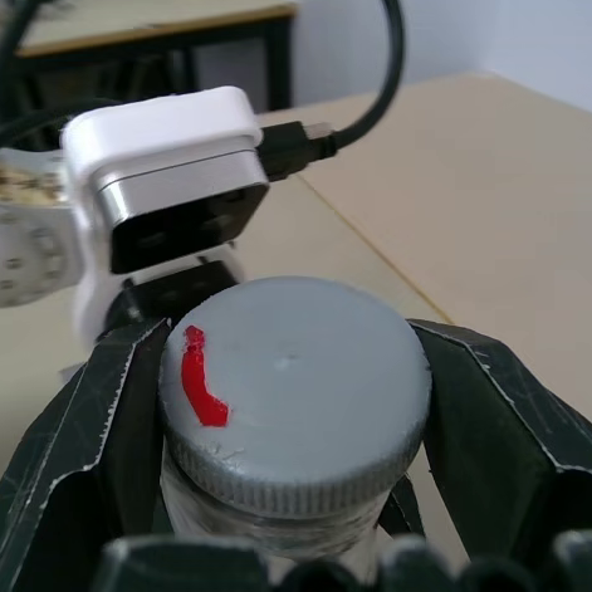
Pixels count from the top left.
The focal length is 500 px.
<question>How much jaw opening does the lid require? Roughly is fine.</question>
<answer>Roughly 4 cm.</answer>
<question>Depth estimate for the lid, please. Roughly is fine.</question>
<answer>It's 8 cm away.</answer>
